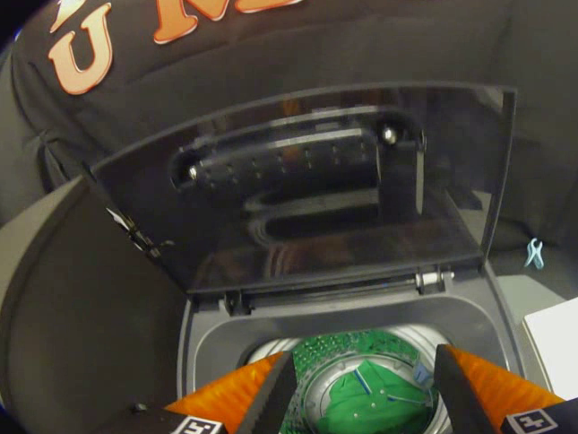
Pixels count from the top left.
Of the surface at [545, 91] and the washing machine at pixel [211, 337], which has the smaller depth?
The washing machine at pixel [211, 337], by the look of it.

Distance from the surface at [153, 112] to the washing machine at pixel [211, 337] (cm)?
I'd say 71.2 cm.

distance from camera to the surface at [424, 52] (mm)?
The depth is 505 mm.

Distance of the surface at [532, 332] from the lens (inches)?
Maybe 10.0 in.

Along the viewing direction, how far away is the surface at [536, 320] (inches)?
10.4 in or so.

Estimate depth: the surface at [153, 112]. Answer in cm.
Roughly 72.8 cm.

